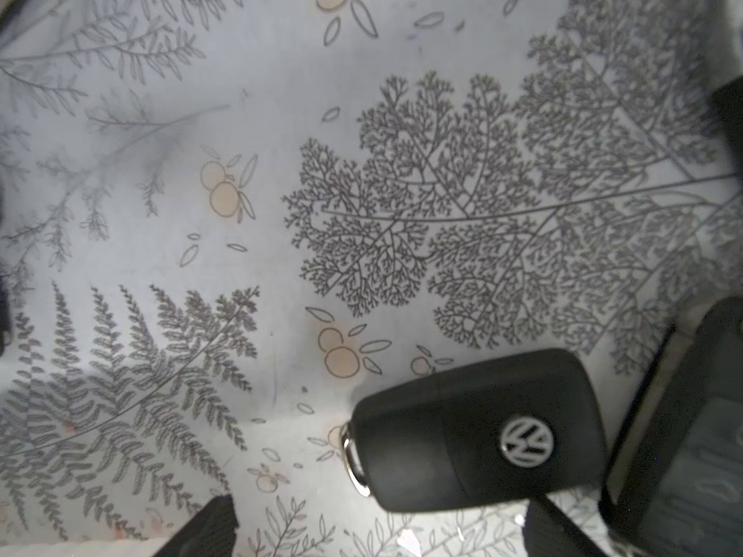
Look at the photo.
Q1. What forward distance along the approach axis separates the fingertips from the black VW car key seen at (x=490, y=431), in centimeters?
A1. Roughly 0.6 centimeters

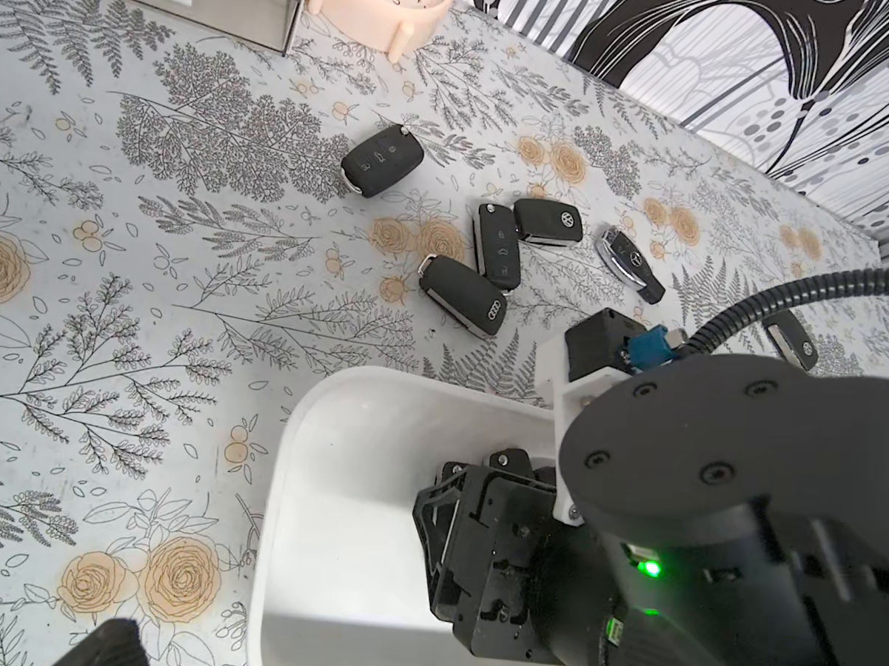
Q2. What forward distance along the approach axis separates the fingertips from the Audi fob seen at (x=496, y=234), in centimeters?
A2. Roughly 31.7 centimeters

